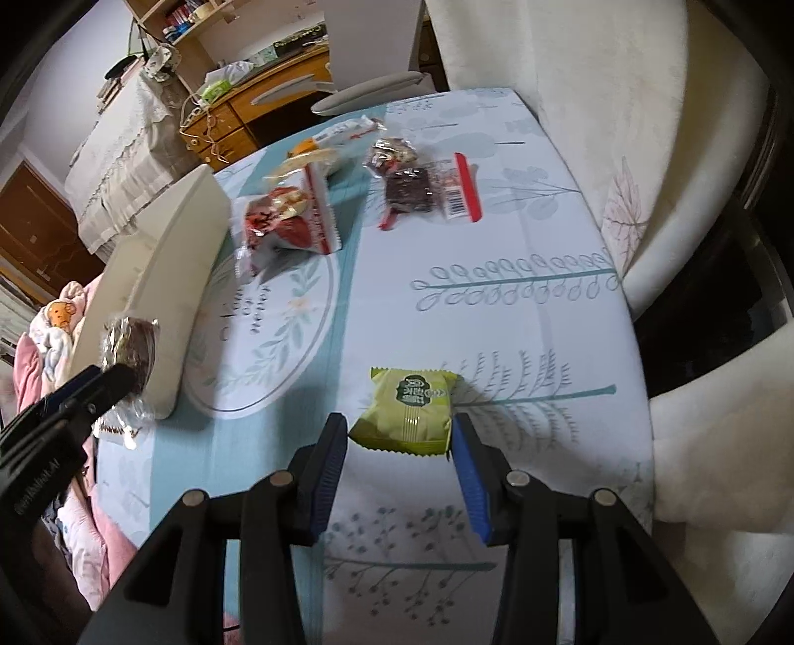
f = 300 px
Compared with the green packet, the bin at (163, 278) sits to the left in the photo.
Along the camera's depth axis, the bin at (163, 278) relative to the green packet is farther.
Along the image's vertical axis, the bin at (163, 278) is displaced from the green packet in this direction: up.
